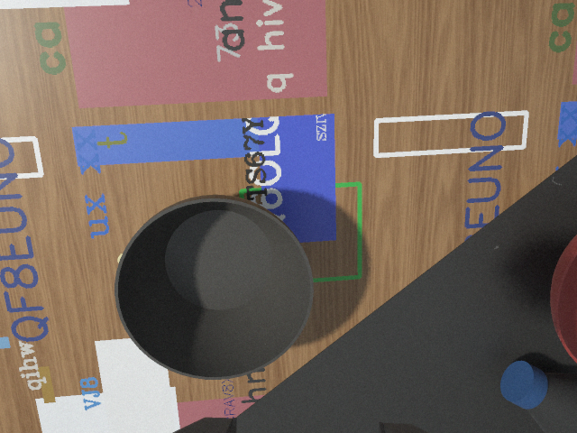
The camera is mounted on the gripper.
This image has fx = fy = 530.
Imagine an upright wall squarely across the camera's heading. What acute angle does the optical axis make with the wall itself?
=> about 17°
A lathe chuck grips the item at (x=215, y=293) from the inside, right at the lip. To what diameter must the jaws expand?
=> about 0.108 m
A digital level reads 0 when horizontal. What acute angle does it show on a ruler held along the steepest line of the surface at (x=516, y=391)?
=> about 90°
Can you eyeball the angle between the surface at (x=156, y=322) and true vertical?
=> about 21°
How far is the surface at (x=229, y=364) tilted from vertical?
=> about 9°
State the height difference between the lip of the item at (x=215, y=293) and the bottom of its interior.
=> about 0.050 m
